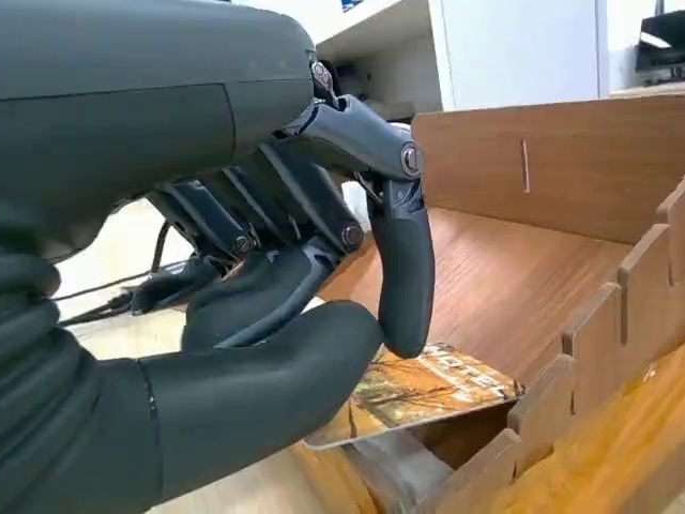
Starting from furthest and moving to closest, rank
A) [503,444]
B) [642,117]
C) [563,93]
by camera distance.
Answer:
[563,93], [642,117], [503,444]

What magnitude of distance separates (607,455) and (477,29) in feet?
1.087

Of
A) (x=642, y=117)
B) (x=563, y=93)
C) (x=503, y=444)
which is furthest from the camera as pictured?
(x=563, y=93)

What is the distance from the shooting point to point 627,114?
15.4 centimetres

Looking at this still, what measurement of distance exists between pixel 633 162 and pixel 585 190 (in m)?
0.023

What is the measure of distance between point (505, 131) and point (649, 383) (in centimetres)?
12.8

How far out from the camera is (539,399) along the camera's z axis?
9.9 cm

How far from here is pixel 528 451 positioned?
0.102m

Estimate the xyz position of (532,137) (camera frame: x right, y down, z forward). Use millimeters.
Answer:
(84, -53, 195)

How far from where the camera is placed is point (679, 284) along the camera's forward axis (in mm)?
121

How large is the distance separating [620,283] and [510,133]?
11.4cm

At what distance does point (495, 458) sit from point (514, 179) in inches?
5.90

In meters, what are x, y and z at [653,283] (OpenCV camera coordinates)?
(0.083, 0.007, 0.115)

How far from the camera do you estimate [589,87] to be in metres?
0.409

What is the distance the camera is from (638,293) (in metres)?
0.113

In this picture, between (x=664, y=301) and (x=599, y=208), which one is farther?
(x=599, y=208)

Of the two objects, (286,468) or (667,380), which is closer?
(667,380)

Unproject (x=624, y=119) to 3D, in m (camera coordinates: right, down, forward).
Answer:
(0.101, -0.050, 0.156)

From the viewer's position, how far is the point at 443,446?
149 mm

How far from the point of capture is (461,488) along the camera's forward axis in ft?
0.310

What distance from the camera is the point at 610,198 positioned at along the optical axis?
0.558 ft

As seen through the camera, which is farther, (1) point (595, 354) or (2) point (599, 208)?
(2) point (599, 208)

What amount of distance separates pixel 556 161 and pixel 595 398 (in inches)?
4.36
